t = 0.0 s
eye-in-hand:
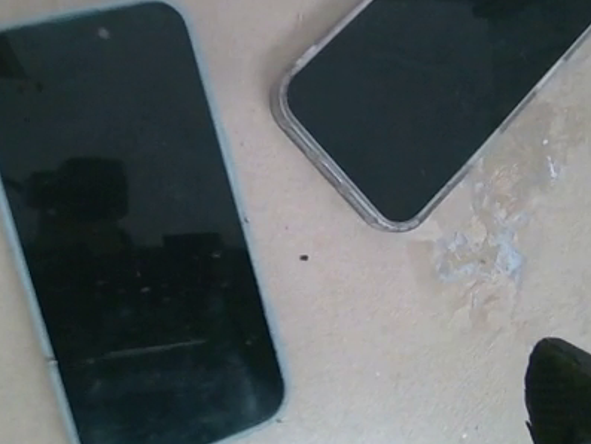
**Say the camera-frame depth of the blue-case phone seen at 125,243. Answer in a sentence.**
The blue-case phone seen at 125,243 sits about 0.184 metres away.

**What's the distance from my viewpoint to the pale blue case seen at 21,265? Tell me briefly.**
Depth: 0.173 metres.

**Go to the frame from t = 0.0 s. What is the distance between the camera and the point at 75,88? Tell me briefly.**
Around 0.176 metres.

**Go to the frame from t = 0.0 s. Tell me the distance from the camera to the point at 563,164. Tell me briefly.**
Looks like 0.257 metres.

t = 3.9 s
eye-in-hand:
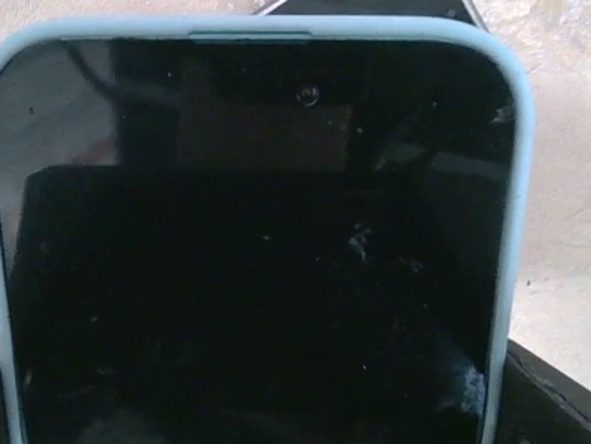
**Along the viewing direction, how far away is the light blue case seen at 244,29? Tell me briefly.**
Maybe 0.075 metres.

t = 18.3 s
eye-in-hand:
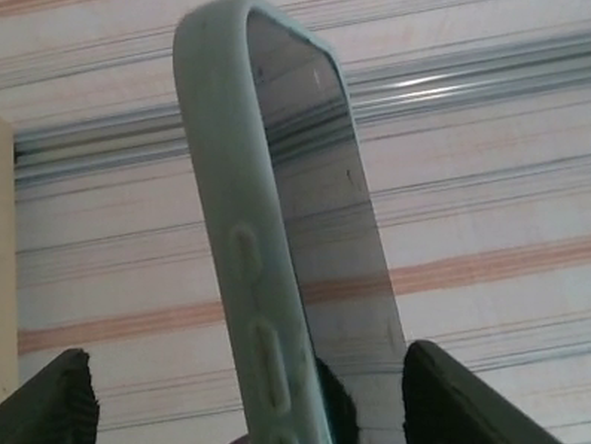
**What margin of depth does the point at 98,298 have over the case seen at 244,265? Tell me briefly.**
by 0.671 metres

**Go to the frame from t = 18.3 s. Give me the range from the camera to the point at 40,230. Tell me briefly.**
0.770 metres.

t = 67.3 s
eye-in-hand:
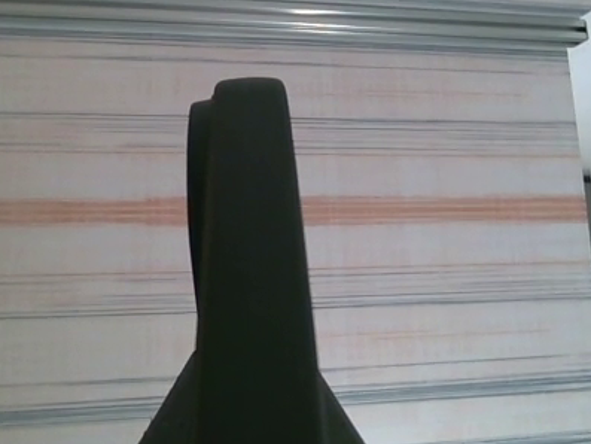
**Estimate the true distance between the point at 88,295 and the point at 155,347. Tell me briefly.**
approx 0.099 metres

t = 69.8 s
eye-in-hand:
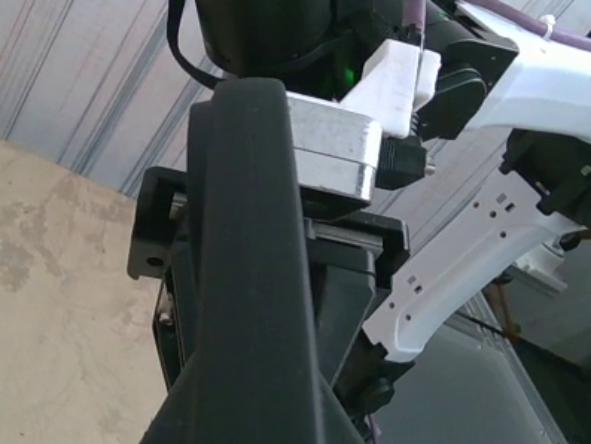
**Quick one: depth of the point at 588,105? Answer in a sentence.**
It's 0.370 metres away.

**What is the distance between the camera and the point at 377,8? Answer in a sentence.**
I'd estimate 0.256 metres.

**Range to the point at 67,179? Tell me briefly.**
Maybe 0.684 metres.

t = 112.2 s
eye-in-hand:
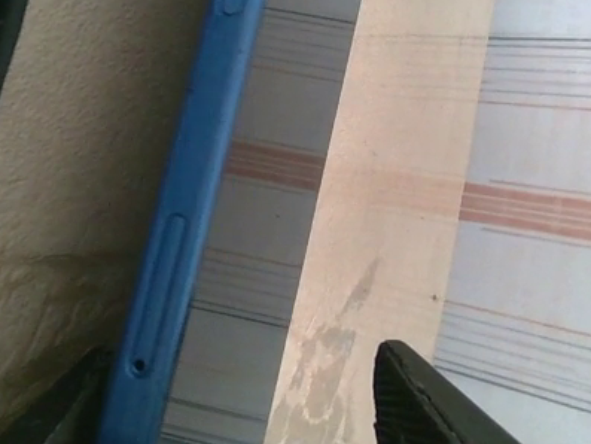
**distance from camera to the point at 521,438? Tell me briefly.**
0.413 metres.

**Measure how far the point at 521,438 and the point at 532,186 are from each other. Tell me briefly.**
Just about 0.168 metres.

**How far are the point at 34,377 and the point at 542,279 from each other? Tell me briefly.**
Close to 0.382 metres.

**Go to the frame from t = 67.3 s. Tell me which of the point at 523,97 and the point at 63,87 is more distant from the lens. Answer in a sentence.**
The point at 523,97 is the more distant one.

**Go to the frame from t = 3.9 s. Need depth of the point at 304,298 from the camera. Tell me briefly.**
Somewhere near 0.085 metres.

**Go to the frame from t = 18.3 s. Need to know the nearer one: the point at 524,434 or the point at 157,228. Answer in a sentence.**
Pretty sure it's the point at 524,434.

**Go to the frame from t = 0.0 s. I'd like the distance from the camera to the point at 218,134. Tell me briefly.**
Looks like 0.192 metres.

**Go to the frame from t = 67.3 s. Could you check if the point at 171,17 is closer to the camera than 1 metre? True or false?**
true

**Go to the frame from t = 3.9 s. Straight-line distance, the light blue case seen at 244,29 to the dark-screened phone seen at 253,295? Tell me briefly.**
Roughly 0.037 metres.

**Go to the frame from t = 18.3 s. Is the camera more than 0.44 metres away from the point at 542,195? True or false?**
true

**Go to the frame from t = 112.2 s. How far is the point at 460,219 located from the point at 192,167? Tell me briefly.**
About 0.378 metres, straight-line.

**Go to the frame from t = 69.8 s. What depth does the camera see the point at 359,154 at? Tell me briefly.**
Depth: 0.150 metres.

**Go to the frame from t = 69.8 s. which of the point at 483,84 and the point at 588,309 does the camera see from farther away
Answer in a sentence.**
I think the point at 588,309.

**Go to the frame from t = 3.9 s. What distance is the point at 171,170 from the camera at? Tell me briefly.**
Somewhere near 0.079 metres.

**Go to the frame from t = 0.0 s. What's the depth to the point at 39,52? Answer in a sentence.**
It's about 0.171 metres away.

